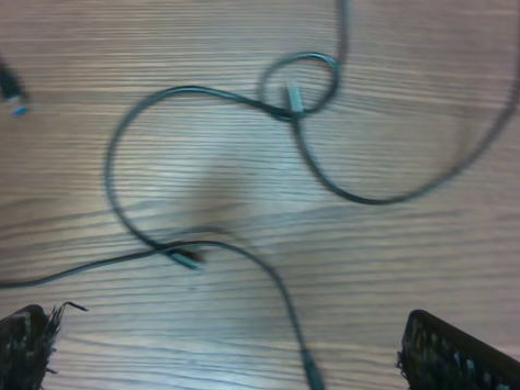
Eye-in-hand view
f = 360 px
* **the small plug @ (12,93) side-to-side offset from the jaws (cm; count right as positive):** -19.0
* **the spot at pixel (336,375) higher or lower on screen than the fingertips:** lower
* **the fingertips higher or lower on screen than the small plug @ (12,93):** lower
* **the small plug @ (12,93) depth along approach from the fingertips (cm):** 23.8
